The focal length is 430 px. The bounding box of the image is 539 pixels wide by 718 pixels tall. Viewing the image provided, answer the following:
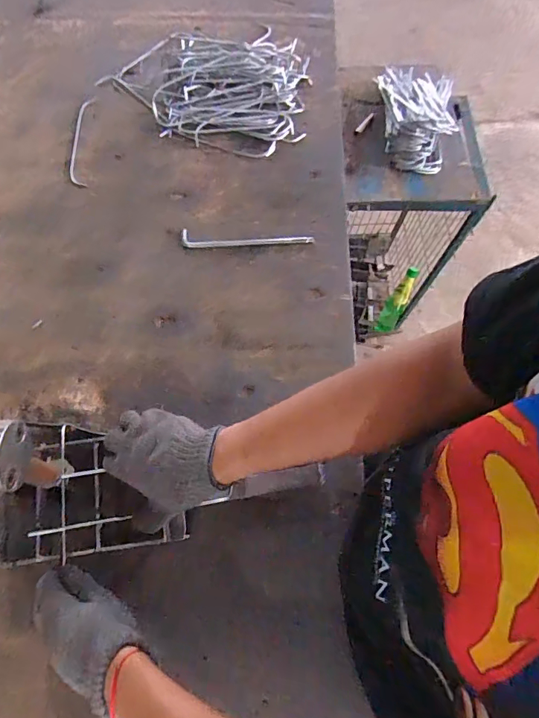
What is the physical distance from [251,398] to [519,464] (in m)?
0.384

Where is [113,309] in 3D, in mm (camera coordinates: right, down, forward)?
(-241, -75, 632)

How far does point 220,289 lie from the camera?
66.9 centimetres

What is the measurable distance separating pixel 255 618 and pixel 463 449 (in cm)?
35.0

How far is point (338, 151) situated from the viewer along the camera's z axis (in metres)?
0.831

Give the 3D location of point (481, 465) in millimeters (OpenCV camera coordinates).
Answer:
(122, 63, 273)

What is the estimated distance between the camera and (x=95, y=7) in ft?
3.079

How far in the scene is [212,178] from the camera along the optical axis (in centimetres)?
74.7

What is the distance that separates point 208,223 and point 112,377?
30.6 centimetres

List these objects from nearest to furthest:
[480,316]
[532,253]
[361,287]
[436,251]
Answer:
1. [480,316]
2. [436,251]
3. [361,287]
4. [532,253]

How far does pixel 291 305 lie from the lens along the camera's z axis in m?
0.664

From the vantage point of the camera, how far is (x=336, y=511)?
21.37 inches

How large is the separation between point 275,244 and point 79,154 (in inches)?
15.08

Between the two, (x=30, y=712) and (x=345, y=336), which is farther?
(x=345, y=336)

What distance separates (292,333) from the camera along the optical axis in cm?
64.0

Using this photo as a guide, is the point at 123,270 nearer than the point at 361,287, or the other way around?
the point at 123,270

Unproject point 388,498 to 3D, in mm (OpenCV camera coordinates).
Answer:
(97, 119, 380)

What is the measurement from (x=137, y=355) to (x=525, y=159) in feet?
8.563

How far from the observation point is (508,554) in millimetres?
240

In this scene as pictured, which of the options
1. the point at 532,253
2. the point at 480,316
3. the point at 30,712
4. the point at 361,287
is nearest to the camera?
the point at 480,316

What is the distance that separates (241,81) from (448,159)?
0.491 meters

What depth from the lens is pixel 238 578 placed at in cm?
51.0

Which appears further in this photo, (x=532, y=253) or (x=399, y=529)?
(x=532, y=253)
